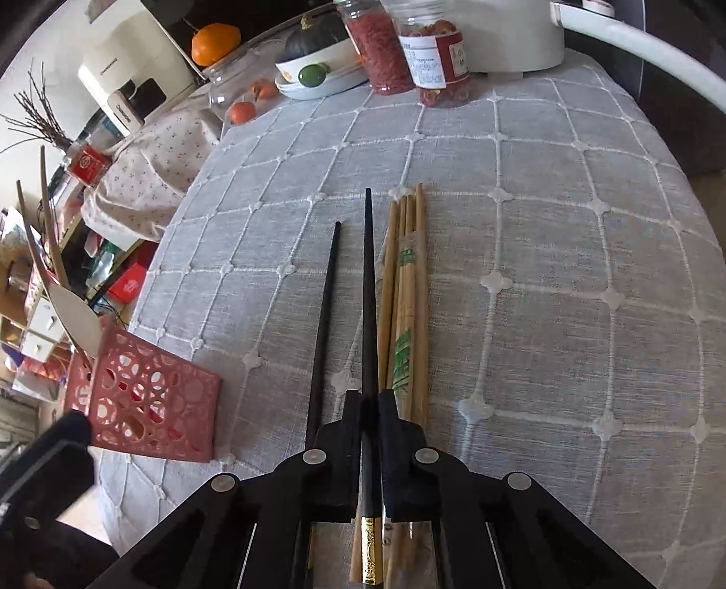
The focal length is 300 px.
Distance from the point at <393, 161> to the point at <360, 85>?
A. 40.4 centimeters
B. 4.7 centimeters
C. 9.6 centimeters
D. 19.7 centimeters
D. 19.7 centimeters
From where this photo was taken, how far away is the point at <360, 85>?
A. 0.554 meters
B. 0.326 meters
B. 0.326 meters
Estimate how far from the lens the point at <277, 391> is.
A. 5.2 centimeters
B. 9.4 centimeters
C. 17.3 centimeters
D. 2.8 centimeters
C. 17.3 centimeters
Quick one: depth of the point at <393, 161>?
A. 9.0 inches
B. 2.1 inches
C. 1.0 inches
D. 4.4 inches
A. 9.0 inches
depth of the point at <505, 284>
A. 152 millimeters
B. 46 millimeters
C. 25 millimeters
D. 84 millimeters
A. 152 millimeters
